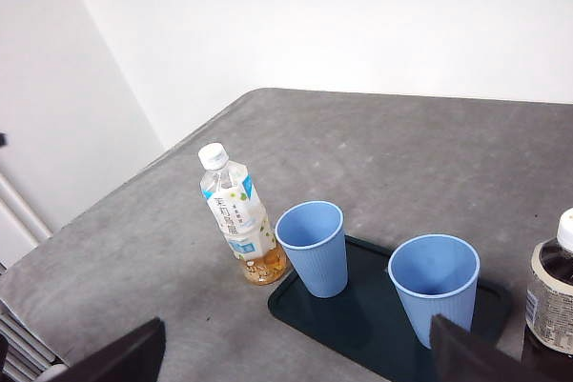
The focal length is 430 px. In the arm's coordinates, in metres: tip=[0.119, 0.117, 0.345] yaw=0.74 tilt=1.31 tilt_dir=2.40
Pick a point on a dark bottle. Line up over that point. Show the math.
Dark bottle: pixel (566, 296)
Going straight down, the gripper lands: below the picture
Gap right in the picture ≈ 0.137 m
Gap up in the picture ≈ 0.124 m
Picture right, in the arm's axes = (cos(yaw), sin(yaw)) = (cos(0.74), sin(0.74)) = (0.738, 0.674)
Picture up, in the arm's axes = (-sin(yaw), cos(yaw)) = (-0.674, 0.738)
Move = gap right · picture right + gap up · picture up = 0.137 · (0.738, 0.674) + 0.124 · (-0.674, 0.738) = (0.018, 0.184) m
New position = tip + move = (0.119, 0.117) + (0.018, 0.184) = (0.137, 0.301) m
Distance to move = √(0.018² + 0.184²) = 0.185 m
Already lined up (within 0.02 m)? 0.185 ≥ 0.02, so no
